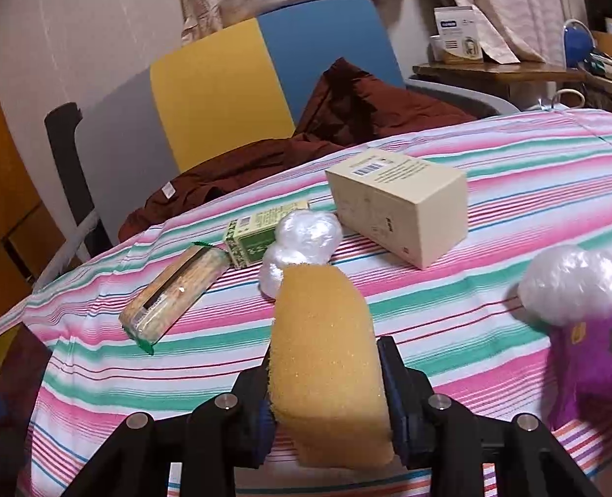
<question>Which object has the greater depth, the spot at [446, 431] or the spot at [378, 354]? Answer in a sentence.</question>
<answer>Of the spot at [446, 431] and the spot at [378, 354], the one with the larger depth is the spot at [378, 354].</answer>
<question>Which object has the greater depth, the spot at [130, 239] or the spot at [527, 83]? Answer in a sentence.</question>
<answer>Of the spot at [130, 239] and the spot at [527, 83], the one with the larger depth is the spot at [527, 83].</answer>
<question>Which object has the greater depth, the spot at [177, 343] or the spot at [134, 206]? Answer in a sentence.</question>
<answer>Of the spot at [177, 343] and the spot at [134, 206], the one with the larger depth is the spot at [134, 206].</answer>
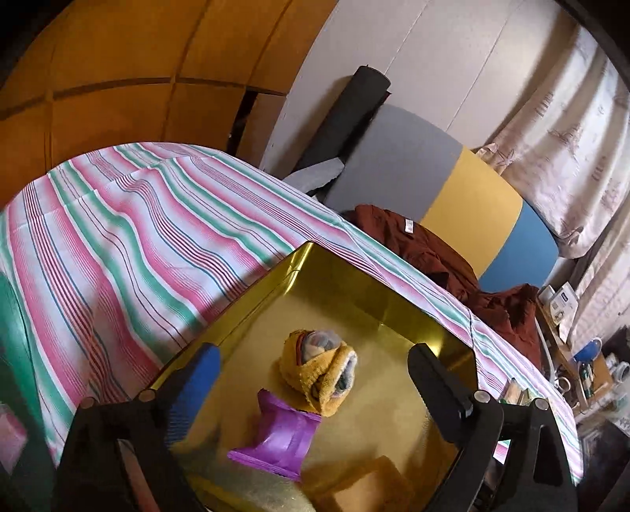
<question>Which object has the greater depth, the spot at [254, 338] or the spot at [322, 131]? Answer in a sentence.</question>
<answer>Of the spot at [254, 338] and the spot at [322, 131], the one with the larger depth is the spot at [322, 131].</answer>
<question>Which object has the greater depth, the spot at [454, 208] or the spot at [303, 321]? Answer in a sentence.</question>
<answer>Of the spot at [454, 208] and the spot at [303, 321], the one with the larger depth is the spot at [454, 208].</answer>
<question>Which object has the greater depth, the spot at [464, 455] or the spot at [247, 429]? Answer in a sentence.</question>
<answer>Of the spot at [464, 455] and the spot at [247, 429], the one with the larger depth is the spot at [247, 429].</answer>
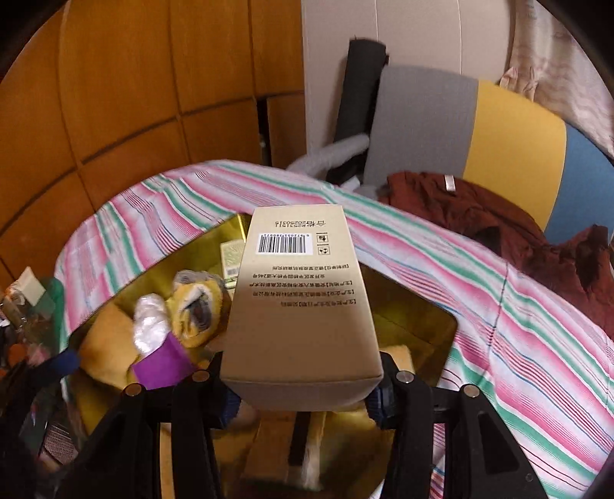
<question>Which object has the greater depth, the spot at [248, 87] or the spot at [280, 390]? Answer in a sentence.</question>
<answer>Of the spot at [248, 87] and the spot at [280, 390], the one with the larger depth is the spot at [248, 87].</answer>
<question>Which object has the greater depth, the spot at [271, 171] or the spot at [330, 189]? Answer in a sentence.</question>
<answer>Of the spot at [271, 171] and the spot at [330, 189], the one with the larger depth is the spot at [271, 171].</answer>
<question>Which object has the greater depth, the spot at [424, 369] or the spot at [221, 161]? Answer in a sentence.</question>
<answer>Of the spot at [424, 369] and the spot at [221, 161], the one with the larger depth is the spot at [221, 161].</answer>
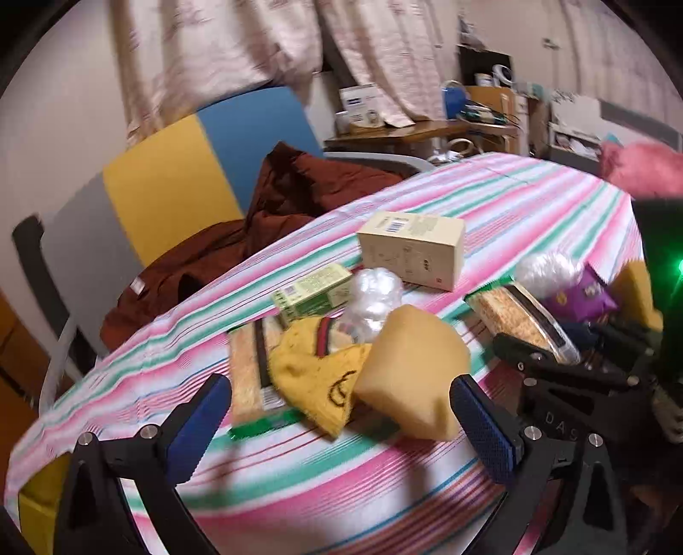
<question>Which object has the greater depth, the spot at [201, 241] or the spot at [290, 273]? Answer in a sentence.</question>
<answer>Of the spot at [201, 241] and the spot at [290, 273], the one with the larger depth is the spot at [201, 241].</answer>
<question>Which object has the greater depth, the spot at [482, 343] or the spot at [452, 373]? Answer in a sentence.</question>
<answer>Of the spot at [482, 343] and the spot at [452, 373], the one with the larger depth is the spot at [482, 343].</answer>
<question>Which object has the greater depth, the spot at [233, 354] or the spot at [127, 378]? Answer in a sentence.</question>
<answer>Of the spot at [233, 354] and the spot at [127, 378], the one with the larger depth is the spot at [127, 378].</answer>
